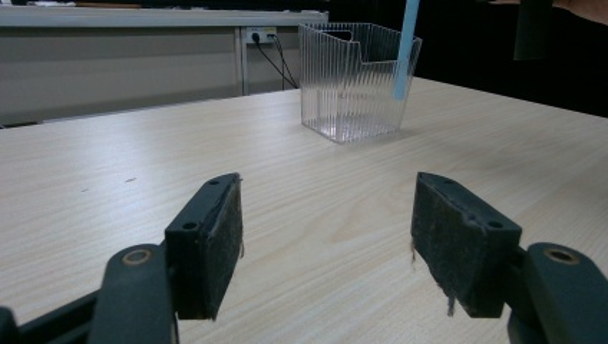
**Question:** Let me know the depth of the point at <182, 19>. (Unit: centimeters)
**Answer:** Around 128.2 centimetres.

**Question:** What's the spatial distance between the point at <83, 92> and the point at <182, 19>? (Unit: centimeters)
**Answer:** Around 50.0 centimetres.

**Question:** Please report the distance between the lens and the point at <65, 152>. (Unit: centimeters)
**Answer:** Around 29.5 centimetres.

